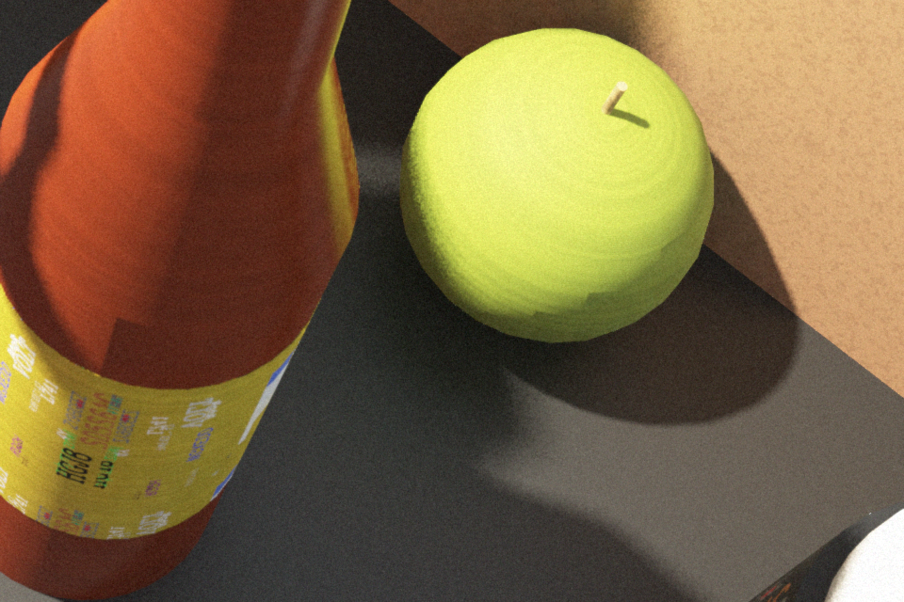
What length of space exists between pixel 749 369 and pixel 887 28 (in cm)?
10.9

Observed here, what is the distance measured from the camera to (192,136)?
280mm

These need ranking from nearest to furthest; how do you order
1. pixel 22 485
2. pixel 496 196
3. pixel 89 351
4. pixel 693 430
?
pixel 89 351, pixel 22 485, pixel 496 196, pixel 693 430

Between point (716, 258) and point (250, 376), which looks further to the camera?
point (716, 258)

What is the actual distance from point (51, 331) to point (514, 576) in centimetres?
17.0

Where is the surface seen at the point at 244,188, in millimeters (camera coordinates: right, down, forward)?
(-31, -17, 288)

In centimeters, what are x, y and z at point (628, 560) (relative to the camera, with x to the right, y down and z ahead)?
(4.3, 6.3, 46.6)

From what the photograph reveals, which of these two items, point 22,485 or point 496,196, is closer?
point 22,485

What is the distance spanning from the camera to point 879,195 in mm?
464

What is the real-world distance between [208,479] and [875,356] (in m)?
0.204

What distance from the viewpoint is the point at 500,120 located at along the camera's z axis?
435 millimetres

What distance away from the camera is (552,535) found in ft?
1.521

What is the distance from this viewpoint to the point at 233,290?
30.3cm

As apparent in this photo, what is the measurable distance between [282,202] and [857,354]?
25.4 centimetres

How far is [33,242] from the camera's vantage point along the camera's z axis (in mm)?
304

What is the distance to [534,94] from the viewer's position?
0.436 meters

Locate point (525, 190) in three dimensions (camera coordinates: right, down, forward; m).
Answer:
(0.016, -0.025, 0.430)

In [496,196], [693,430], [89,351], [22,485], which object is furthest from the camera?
[693,430]

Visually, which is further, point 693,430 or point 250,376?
point 693,430

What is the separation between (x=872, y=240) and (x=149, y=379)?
21.9 centimetres

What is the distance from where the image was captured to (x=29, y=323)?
12.71 inches

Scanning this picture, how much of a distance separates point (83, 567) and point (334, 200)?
0.134m

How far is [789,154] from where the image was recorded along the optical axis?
472mm
